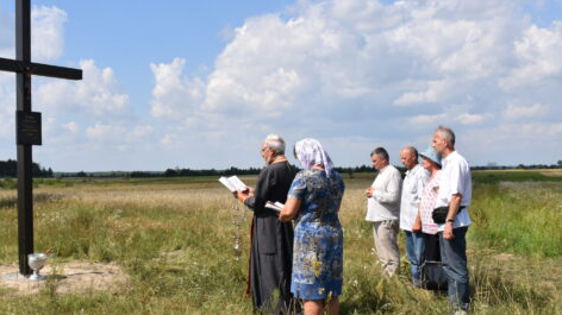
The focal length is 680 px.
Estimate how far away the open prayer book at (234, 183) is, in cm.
675.0
